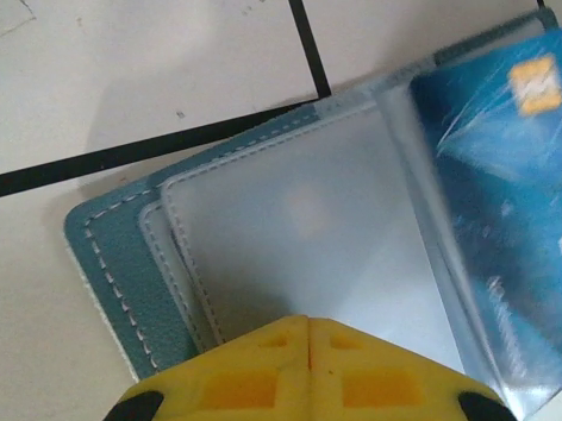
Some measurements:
Relative to the jaws, the side-to-side position of the blue credit card at (537, 228) is 5.3cm right.
The approach depth from the fingertips to the blue credit card at (537, 228) is about 2.0cm.
In the gripper frame, the blue credit card at (537, 228)'s up/down displacement from the approach line is 1.4cm up.
